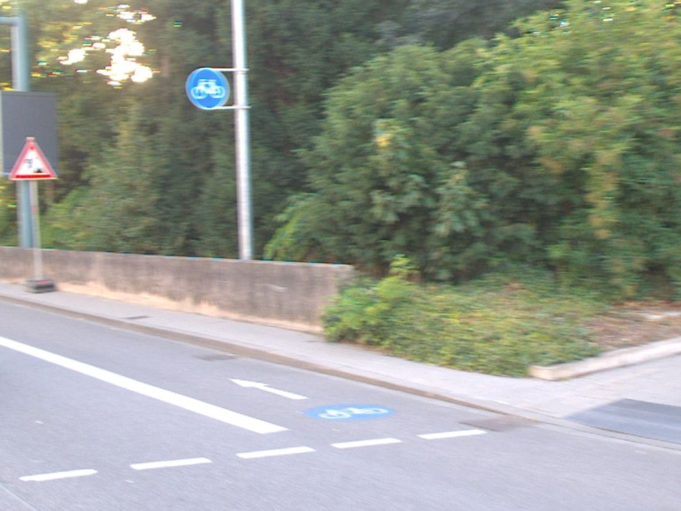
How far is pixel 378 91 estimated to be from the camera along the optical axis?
44.3ft

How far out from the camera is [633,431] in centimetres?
786

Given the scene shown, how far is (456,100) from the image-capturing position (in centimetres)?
1448

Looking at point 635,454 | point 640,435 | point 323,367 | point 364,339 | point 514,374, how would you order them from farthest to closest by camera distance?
point 364,339 → point 323,367 → point 514,374 → point 640,435 → point 635,454

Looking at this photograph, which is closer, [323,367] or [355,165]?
[323,367]

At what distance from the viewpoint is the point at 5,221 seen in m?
33.0

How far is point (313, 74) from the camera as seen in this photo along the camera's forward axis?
1754cm

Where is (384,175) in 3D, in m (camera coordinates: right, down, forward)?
(0.53, -0.91, 12.72)

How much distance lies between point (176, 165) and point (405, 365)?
12.8 metres

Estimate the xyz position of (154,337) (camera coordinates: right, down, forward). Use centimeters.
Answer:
(-259, 109, 1522)

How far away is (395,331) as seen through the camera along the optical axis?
1164 centimetres

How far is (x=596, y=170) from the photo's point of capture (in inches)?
471

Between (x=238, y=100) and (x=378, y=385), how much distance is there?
27.7 feet

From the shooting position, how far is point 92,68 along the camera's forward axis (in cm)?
2445

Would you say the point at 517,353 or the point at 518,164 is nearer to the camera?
the point at 517,353

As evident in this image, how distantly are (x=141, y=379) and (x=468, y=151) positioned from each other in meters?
4.54

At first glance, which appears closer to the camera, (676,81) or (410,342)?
(410,342)

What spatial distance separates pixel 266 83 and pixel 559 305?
838 centimetres

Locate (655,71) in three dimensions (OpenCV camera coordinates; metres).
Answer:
(4.02, -2.25, 13.12)

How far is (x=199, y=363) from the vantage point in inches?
498

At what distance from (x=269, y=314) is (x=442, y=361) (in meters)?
4.11

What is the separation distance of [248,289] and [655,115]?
602 centimetres

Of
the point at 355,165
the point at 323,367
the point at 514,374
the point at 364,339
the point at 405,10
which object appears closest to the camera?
the point at 514,374
